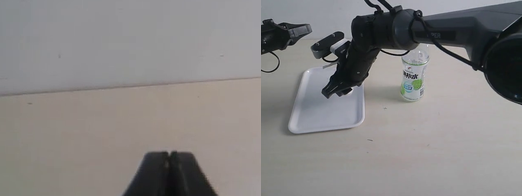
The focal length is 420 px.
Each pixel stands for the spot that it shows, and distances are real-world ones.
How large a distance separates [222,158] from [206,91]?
0.433 ft

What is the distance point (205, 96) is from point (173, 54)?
0.09 m

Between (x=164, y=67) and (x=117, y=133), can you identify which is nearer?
(x=117, y=133)

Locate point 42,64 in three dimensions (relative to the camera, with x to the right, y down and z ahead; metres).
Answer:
(-0.084, -0.033, 0.415)

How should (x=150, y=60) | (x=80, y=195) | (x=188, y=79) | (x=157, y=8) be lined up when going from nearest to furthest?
(x=80, y=195)
(x=157, y=8)
(x=150, y=60)
(x=188, y=79)

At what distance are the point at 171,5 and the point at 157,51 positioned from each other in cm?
6.5

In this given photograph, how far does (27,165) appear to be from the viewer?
0.36 m

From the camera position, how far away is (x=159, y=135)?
1.501 feet

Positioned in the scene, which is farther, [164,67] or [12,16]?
[164,67]

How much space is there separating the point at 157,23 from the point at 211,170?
16.5cm

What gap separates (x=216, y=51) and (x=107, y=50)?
6.63 inches

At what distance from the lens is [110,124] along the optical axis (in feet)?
1.46

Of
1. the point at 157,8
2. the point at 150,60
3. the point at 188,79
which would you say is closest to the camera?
the point at 157,8

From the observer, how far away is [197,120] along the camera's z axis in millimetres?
503

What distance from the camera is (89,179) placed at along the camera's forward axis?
0.37m

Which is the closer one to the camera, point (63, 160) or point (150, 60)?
point (63, 160)

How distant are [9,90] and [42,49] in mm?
55

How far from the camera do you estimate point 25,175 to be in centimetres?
35.5

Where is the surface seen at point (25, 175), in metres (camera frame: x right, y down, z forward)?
(-0.084, 0.062, 0.354)

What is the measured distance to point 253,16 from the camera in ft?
1.72

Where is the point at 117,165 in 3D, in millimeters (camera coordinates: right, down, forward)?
(-12, 63, 399)

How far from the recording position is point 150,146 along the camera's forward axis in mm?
436

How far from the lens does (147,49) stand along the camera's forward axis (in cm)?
47.2
